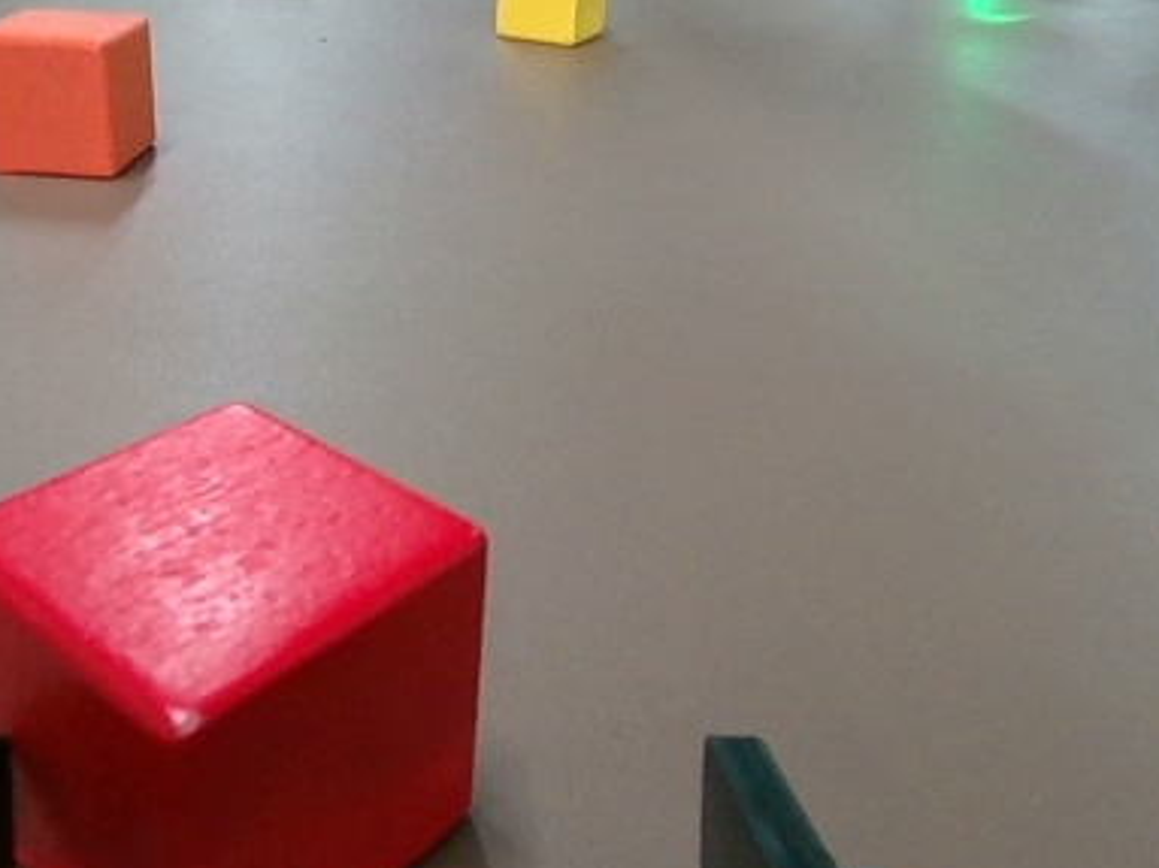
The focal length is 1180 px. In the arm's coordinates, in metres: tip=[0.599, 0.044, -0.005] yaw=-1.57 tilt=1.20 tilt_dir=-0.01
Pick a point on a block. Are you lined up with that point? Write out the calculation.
Block: pixel (219, 633)
Going straight down, the gripper lands at: (359, 764)
Error right in the picture ≈ -0.013 m
Error up in the picture ≈ -0.023 m (as if seen from straight overhead; perspective puts the point's pixel above the landing spot)
Picture right, in the arm's axes = (cos(yaw), sin(yaw)) = (cos(-1.57), sin(-1.57)) = (0.001, -1.000)
Picture up, in the arm's axes = (-sin(yaw), cos(yaw)) = (1.000, 0.001)
Move = error right · picture right + error up · picture up = -0.013 · (0.001, -1.000) + (-0.023) · (1.000, 0.001) = (-0.023, 0.013) m
Goal = tip + move = (0.599, 0.044) + (-0.023, 0.013) = (0.576, 0.057) m
Distance to move = √((-0.023)² + 0.013²) = 0.026 m
Lined up (within 0.02 m)? 0.026 ≥ 0.02, so no
